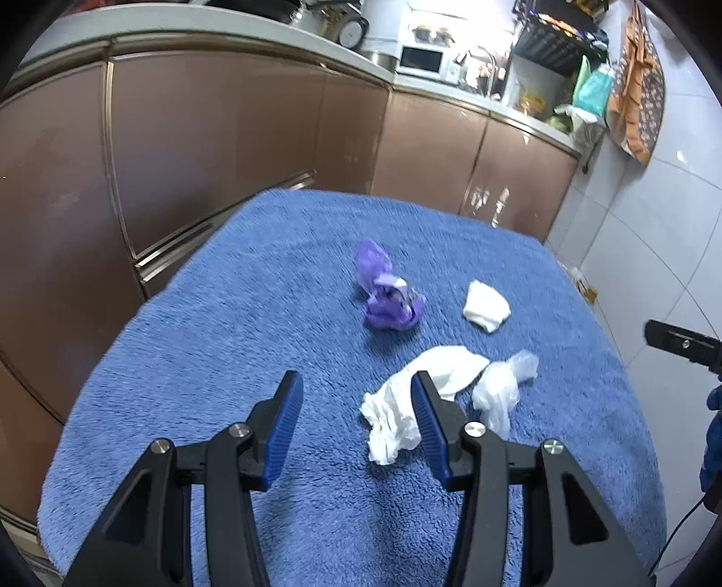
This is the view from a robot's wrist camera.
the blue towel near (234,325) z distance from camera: 22 cm
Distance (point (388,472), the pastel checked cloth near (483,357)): not in the image
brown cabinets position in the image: (217,136)
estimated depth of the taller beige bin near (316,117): no taller beige bin visible
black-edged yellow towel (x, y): not found
